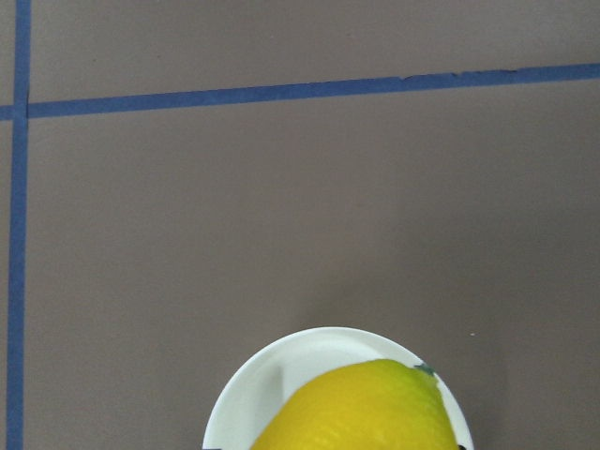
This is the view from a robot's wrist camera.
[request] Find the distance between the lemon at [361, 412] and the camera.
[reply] Roughly 17cm from the viewpoint.
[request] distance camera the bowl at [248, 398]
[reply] Depth: 22cm.
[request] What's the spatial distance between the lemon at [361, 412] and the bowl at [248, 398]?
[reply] Looks like 8cm.
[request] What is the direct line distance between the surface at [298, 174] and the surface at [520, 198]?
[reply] Straight line: 13cm.
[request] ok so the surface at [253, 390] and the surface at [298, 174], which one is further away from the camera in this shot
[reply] The more distant is the surface at [298, 174].
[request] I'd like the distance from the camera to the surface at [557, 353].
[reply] Estimated at 24cm.
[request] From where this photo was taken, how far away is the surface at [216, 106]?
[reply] It's roughly 26cm from the lens.
